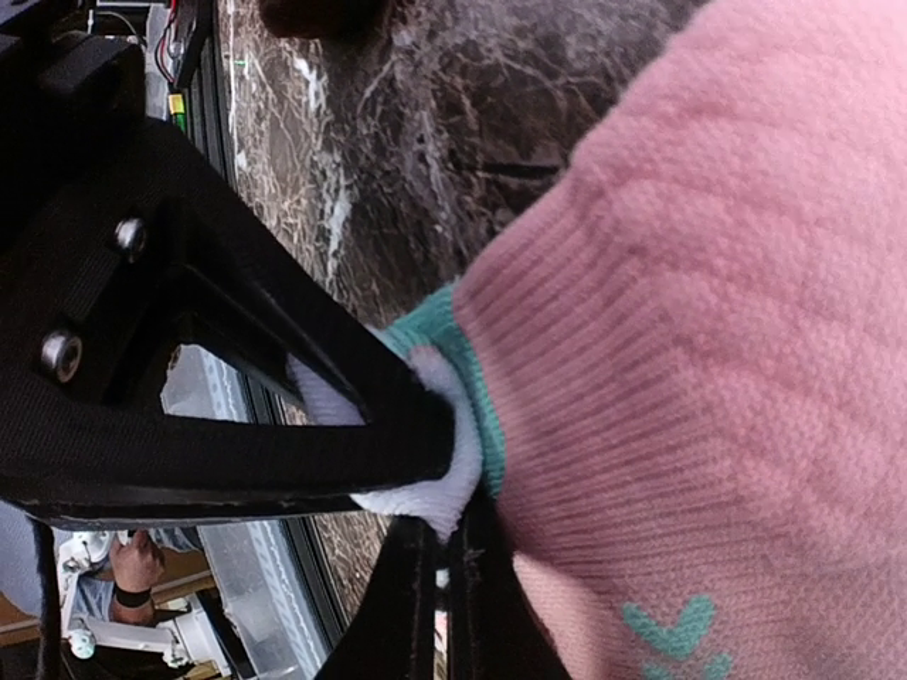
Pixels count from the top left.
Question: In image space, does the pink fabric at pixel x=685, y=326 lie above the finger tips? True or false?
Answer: true

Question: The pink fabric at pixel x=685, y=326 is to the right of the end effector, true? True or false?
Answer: true

